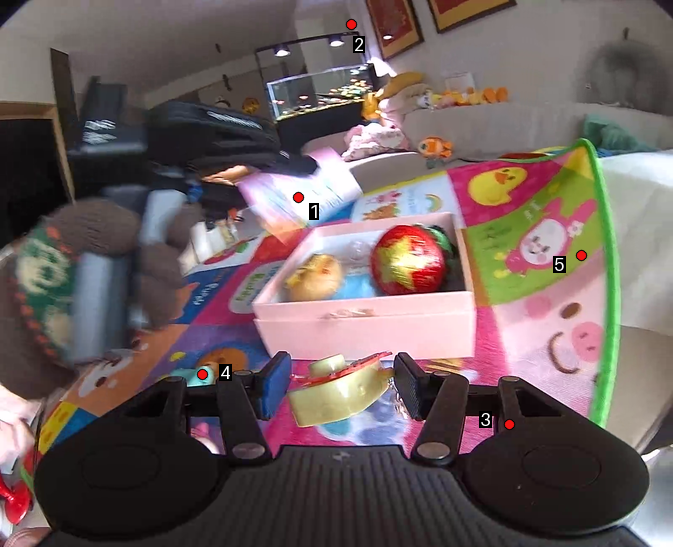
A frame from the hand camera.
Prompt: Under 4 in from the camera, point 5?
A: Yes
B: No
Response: B

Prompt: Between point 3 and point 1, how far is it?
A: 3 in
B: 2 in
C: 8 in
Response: C

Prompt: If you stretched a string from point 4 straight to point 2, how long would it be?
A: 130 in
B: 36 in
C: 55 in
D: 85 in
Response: A

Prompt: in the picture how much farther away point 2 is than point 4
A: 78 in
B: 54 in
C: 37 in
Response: A

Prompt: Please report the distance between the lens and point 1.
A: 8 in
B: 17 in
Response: A

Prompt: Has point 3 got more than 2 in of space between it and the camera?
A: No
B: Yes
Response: B

